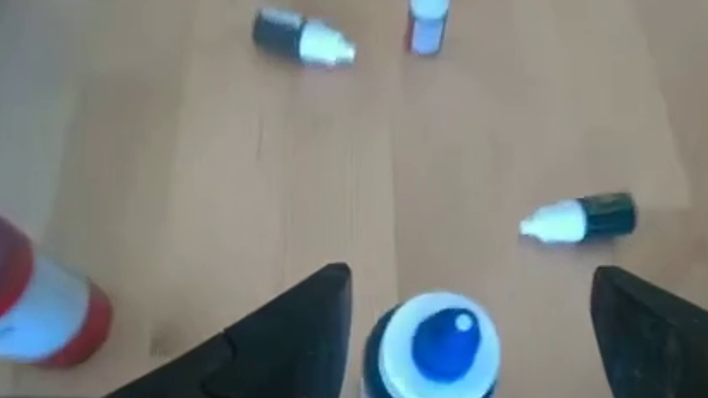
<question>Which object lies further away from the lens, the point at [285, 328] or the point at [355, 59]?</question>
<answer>point at [355, 59]</answer>
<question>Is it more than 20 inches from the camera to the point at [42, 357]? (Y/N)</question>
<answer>N</answer>
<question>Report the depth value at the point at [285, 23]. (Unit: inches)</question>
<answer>10.2</answer>
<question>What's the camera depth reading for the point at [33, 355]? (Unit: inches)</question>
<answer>7.3</answer>
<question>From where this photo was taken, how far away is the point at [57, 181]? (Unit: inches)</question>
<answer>9.7</answer>
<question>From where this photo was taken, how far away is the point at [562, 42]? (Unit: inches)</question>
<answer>11.1</answer>
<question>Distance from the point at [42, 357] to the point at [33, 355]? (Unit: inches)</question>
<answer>0.2</answer>
